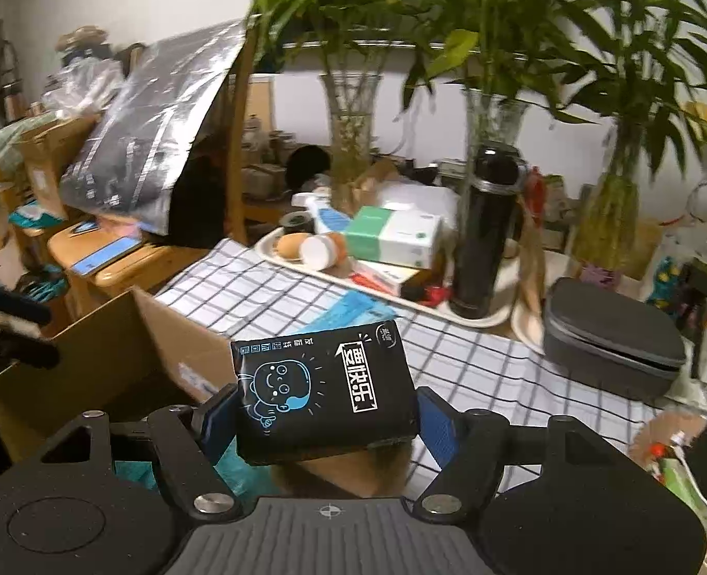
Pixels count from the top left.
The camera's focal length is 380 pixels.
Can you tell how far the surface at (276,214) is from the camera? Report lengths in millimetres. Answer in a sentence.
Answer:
The camera is separated from the surface at (276,214) by 1055 mm.
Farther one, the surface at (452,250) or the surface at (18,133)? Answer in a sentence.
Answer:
Between the surface at (452,250) and the surface at (18,133), the more distant from the lens is the surface at (18,133).
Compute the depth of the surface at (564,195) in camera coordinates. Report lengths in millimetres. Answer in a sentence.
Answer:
The picture puts the surface at (564,195) at a depth of 820 mm.
